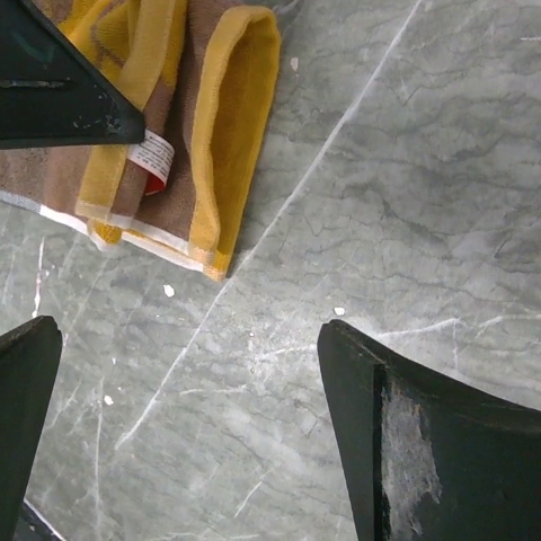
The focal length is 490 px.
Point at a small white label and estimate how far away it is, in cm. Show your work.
Location: (150, 154)
Edge pixels: (139, 144), (171, 166)
Span in pixels = √((171 − 139)² + (166 − 144)²) = 39 px
Actual span ≈ 1.8 cm
Distance from the camera = focal length × actual span / span in pixels = 490 × 1.8 / 39 = 22.6 cm
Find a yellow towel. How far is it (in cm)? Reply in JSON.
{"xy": [183, 53], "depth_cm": 22.0}
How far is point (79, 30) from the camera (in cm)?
25.0
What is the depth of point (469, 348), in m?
0.182
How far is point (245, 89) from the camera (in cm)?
21.4
